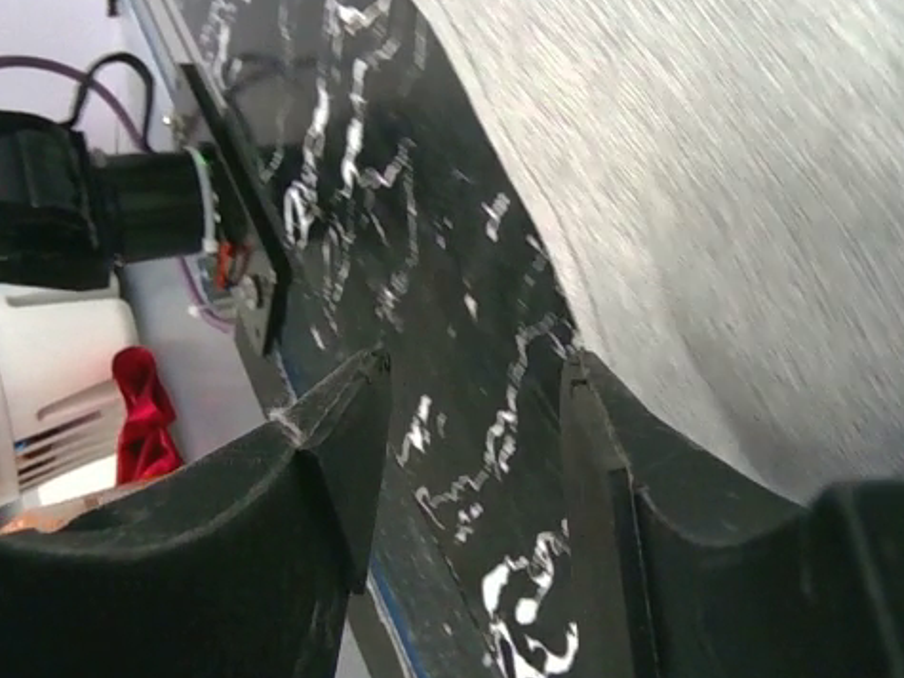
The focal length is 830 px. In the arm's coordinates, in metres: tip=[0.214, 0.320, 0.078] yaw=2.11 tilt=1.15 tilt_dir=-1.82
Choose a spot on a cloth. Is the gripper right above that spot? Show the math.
Cloth: pixel (876, 50)
Spot straight below the gripper: (697, 323)
Gap right in the image ≈ 0.041 m
Gap up in the image ≈ 0.055 m
Image right, in the arm's axes = (cos(yaw), sin(yaw)) = (cos(2.11), sin(2.11)) = (-0.513, 0.858)
Image up, in the arm's axes = (-sin(yaw), cos(yaw)) = (-0.858, -0.513)
Move = gap right × image right + gap up × image up = 0.041 × (-0.513, 0.858) + 0.055 × (-0.858, -0.513) = (-0.068, 0.007) m
Goal = tip + move = (0.214, 0.320) + (-0.068, 0.007) = (0.146, 0.327) m
Distance to move = √((-0.068)² + 0.007²) = 0.068 m
Lined up (within 0.02 m)? 0.068 ≥ 0.02, so no
